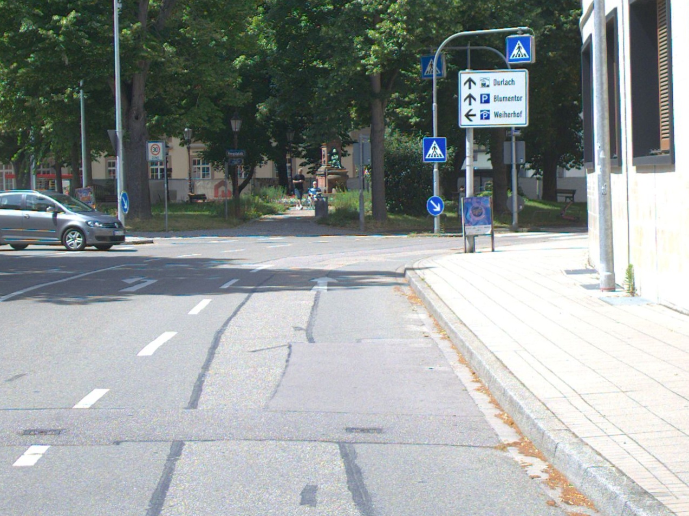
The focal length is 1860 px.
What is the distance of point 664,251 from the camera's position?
72.4 feet

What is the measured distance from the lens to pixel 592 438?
34.7ft

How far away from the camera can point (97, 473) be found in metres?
10.0

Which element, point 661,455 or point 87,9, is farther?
point 87,9

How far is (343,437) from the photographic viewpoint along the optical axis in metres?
11.5

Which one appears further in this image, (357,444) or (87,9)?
(87,9)

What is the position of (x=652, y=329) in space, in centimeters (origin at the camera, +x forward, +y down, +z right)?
(1758, 66, 290)

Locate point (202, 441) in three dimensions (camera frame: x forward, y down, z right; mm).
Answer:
(11315, 1114, -865)

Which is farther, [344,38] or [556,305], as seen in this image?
[344,38]

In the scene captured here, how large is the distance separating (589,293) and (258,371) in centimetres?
842

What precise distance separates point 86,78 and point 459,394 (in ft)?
169

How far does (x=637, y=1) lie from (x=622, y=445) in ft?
48.0

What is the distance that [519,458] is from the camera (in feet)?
35.6

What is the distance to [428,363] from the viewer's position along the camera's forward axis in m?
16.7

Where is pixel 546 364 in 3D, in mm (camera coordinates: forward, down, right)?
(14867, 843, 1610)

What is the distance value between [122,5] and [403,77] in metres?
11.2

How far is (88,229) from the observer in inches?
1876

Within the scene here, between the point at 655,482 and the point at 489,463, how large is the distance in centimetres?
166

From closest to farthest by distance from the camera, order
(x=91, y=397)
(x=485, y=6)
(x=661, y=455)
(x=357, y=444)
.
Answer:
(x=661, y=455)
(x=357, y=444)
(x=91, y=397)
(x=485, y=6)

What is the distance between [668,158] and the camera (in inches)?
843

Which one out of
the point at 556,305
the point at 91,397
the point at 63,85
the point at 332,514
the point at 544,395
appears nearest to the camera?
the point at 332,514

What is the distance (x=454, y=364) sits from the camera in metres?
16.5

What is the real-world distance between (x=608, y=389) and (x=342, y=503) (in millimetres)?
4227
